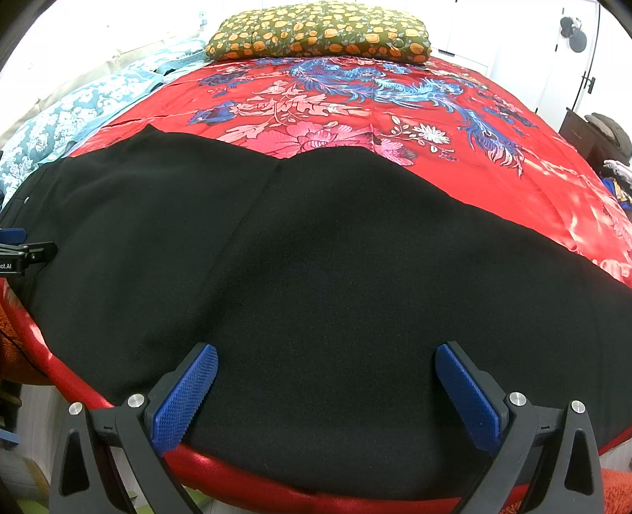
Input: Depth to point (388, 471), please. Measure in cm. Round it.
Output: 7 cm
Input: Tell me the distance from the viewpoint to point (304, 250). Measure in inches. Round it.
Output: 5 in
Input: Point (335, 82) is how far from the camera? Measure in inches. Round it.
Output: 16 in
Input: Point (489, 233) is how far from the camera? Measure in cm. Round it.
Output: 13 cm
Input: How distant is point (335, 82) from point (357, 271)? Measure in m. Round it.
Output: 0.46 m
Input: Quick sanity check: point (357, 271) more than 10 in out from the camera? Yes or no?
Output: No
